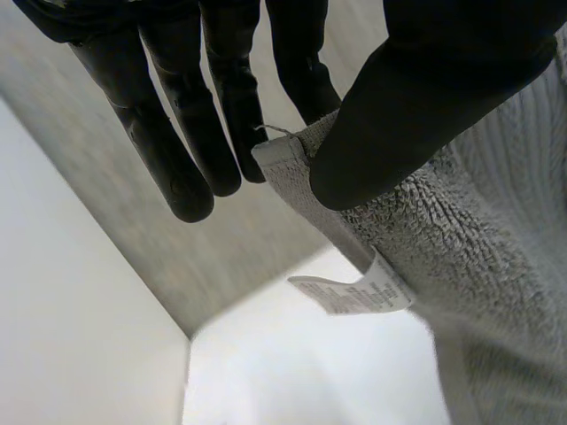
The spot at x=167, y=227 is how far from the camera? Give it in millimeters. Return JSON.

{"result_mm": 706}

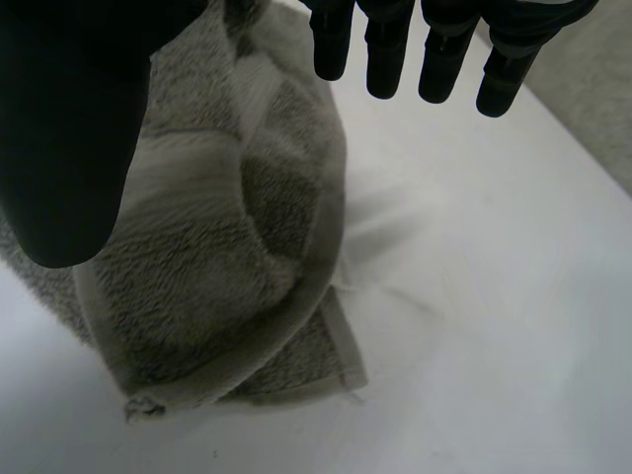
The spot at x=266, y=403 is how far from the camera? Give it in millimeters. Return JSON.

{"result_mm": 173}

